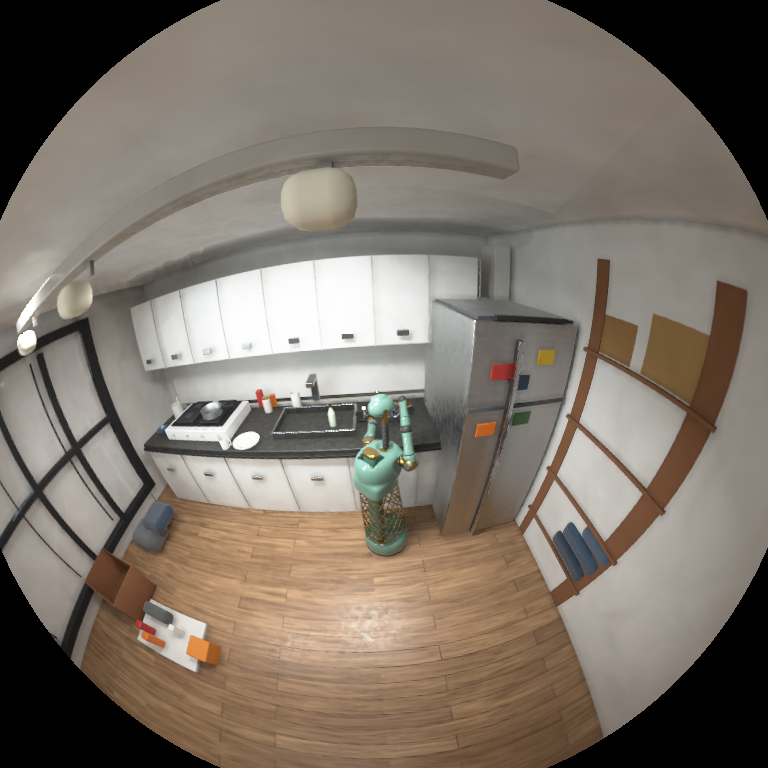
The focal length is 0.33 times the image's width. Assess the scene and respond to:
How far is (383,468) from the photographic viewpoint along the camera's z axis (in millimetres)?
1465

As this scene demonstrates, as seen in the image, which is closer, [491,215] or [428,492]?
[491,215]

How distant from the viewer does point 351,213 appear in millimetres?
325

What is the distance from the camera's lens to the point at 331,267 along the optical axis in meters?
1.857

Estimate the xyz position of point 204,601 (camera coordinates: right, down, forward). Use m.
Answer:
(-1.619, 1.962, 1.228)

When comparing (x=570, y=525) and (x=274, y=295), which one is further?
(x=274, y=295)

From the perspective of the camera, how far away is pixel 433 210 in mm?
1419

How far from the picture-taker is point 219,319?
1.929m

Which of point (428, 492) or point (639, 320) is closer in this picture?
point (639, 320)

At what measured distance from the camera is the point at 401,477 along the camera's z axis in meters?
2.234

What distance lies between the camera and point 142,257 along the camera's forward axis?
107.0 cm

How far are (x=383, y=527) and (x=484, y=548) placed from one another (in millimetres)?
1026

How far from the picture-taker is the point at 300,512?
2.383m

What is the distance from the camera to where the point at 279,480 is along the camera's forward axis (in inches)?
85.34

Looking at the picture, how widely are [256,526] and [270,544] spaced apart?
303mm

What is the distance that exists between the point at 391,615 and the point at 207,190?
250.3 centimetres

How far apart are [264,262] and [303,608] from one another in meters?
3.335

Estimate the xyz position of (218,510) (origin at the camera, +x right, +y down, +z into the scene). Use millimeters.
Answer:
(-1956, 1495, 2261)

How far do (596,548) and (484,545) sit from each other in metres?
1.148

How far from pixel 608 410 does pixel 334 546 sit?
8.104 ft

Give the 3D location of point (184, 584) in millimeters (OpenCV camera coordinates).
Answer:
(-1928, 1937, 1308)

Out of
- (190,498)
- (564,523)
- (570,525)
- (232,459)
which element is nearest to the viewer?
(570,525)

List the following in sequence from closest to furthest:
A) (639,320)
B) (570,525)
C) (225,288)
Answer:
1. (639,320)
2. (570,525)
3. (225,288)
